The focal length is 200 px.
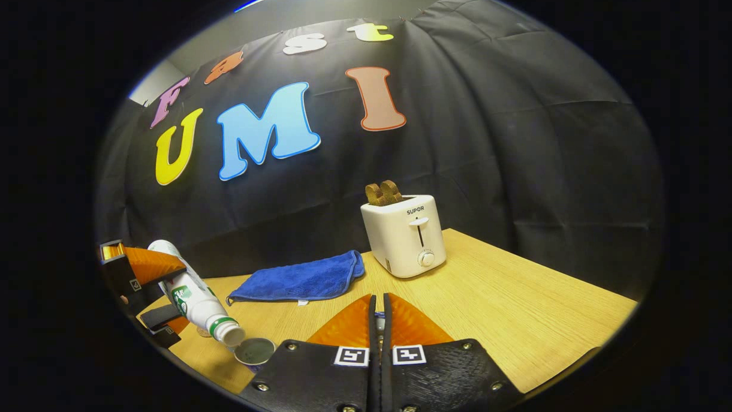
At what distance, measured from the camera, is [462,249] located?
1.327 feet

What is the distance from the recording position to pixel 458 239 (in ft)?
1.533

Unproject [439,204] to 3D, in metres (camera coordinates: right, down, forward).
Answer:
(0.249, -0.006, 0.609)

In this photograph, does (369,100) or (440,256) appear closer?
(440,256)

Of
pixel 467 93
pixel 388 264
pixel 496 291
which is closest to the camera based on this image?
pixel 496 291

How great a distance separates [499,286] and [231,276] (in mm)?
810

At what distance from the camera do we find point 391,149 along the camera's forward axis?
0.584 m

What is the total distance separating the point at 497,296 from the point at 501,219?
1.235ft

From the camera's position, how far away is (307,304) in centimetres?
32.7

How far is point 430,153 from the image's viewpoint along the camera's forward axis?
60.5 cm

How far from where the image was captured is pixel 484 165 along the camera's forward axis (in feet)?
1.624

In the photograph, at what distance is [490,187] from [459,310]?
44.7cm

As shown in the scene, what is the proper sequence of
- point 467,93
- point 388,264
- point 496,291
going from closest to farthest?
point 496,291, point 388,264, point 467,93

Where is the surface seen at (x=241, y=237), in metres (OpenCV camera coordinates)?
(-0.415, 0.114, 0.529)

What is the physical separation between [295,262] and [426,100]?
2.595ft

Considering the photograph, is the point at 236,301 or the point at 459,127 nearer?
the point at 236,301

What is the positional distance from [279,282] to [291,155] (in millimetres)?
409

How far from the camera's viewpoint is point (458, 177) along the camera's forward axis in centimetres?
56.7

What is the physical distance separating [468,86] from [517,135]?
0.848 ft

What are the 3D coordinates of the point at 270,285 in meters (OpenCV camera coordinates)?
(-0.238, 0.217, 0.389)

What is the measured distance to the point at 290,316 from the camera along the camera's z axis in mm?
282

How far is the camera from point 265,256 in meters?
0.548

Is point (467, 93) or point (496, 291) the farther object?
point (467, 93)
